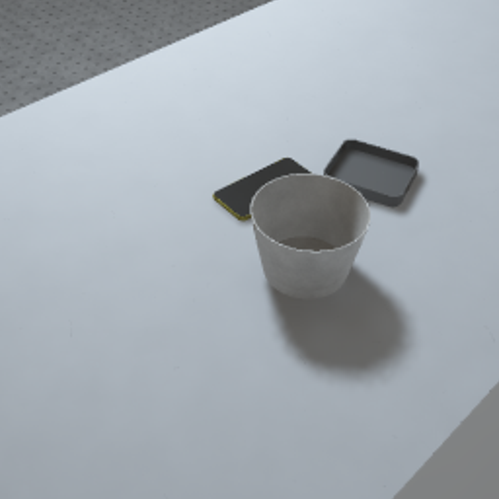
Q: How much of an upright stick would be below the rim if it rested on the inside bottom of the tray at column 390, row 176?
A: 0.018 m
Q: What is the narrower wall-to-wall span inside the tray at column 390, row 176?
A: 0.106 m
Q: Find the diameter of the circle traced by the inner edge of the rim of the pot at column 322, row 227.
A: 0.148 m
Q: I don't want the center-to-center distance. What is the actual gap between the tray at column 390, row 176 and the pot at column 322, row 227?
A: 0.112 m
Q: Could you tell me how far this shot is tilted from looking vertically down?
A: 46 degrees
